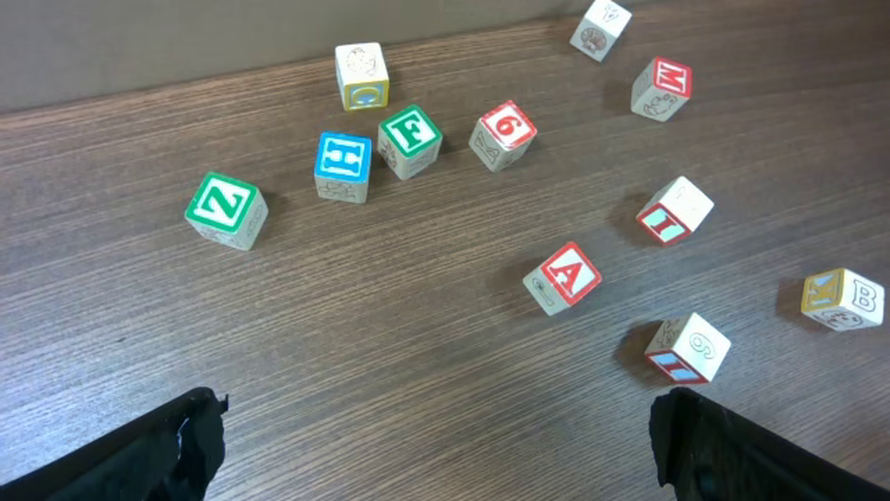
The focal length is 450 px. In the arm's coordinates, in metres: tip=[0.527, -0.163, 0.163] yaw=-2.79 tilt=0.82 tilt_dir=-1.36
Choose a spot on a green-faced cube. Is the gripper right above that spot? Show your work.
Green-faced cube: pixel (409, 138)
Going straight down, the gripper lands at: (397, 415)
Gap right in the picture ~ -0.002 m
Gap up in the picture ~ 0.160 m
Picture right, in the arm's axes = (cos(yaw), sin(yaw)) = (cos(-2.79), sin(-2.79)) = (-0.939, -0.344)
Picture up, in the arm's axes = (-sin(yaw), cos(yaw)) = (0.344, -0.939)
Move = gap right * picture right + gap up * picture up = -0.002 * (-0.939, -0.344) + 0.160 * (0.344, -0.939) = (0.057, -0.150) m
Target = tip + move = (0.527, -0.163) + (0.057, -0.150) = (0.584, -0.313) m
Length of the move = sqrt(0.057**2 + (-0.150)**2) = 0.160 m
Lined up (within 0.02 m)? 0.160 >= 0.02, so no
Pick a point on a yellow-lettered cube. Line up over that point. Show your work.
Yellow-lettered cube: pixel (363, 77)
Going straight down, the gripper lands at: (397, 415)
Gap right in the picture ~ -0.034 m
Gap up in the picture ~ 0.203 m
Picture right, in the arm's axes = (cos(yaw), sin(yaw)) = (cos(-2.79), sin(-2.79)) = (-0.939, -0.344)
Picture up, in the arm's axes = (-sin(yaw), cos(yaw)) = (0.344, -0.939)
Move = gap right * picture right + gap up * picture up = -0.034 * (-0.939, -0.344) + 0.203 * (0.344, -0.939) = (0.102, -0.179) m
Target = tip + move = (0.527, -0.163) + (0.102, -0.179) = (0.629, -0.342) m
Length of the move = sqrt(0.102**2 + (-0.179)**2) = 0.206 m
Already lined up (within 0.02 m)? 0.206 >= 0.02, so no
